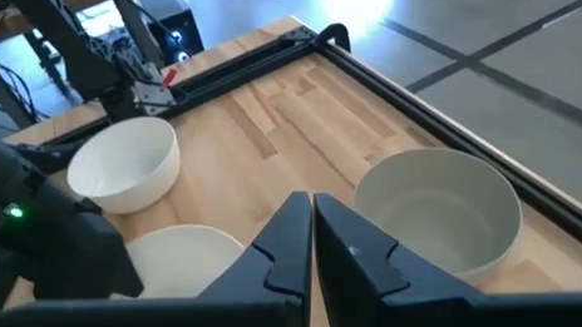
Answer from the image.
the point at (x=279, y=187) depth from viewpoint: 54.4cm
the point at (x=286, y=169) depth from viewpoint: 56.5cm
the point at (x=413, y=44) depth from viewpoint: 230.5cm
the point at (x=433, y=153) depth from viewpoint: 46.1cm
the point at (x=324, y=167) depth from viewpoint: 55.3cm
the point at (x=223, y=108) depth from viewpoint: 70.2cm
